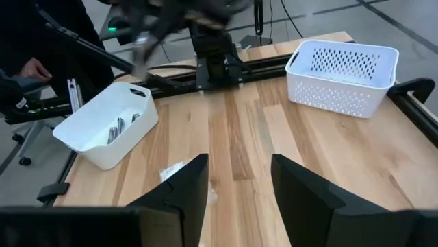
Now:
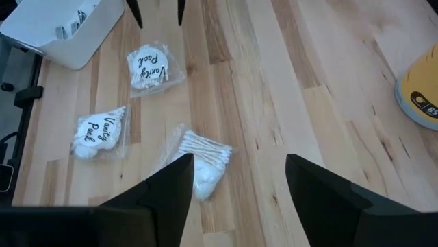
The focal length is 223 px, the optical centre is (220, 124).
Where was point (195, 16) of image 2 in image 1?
[221, 133]
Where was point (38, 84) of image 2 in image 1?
[66, 181]
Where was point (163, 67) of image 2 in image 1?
hidden
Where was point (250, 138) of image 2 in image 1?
out of view
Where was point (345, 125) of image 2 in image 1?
out of view
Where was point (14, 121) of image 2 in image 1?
hidden
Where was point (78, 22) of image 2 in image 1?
[116, 129]
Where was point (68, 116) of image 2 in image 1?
hidden
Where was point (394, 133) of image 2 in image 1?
out of view
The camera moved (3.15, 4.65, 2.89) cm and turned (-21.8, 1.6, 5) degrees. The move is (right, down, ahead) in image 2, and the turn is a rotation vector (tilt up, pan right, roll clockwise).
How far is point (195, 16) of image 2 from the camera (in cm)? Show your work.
In image 1: (221, 133)
Lens distortion: small
Without the rotation = (221, 133) rotated by (21.8, -1.6, -5) degrees = (212, 45)
Parallax in y = 45 - 16 = 29 px
Pixels from centre = 45 - 124 = -79 px
Depth = (focal length × move down - pixels from centre × move ahead) / parallax = (223 × 4.65 - (-79) × 2.89) / 29 = (1036.95 - (-228.31)) / 29 = 1265.26 / 29 = 43.6 cm
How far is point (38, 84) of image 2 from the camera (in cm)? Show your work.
In image 1: (66, 181)
Lens distortion: small
Without the rotation = (66, 181) rotated by (21.8, -1.6, -5) degrees = (64, 108)
Parallax in x = 64 - 38 = 26 px
Pixels from centre = 64 - 220 = -156 px
Depth = (focal length × move right - pixels from centre × move ahead) / parallax = (223 × 3.15 - (-156) × 2.89) / 26 = (702.45 - (-450.84)) / 26 = 1153.29 / 26 = 44.4 cm
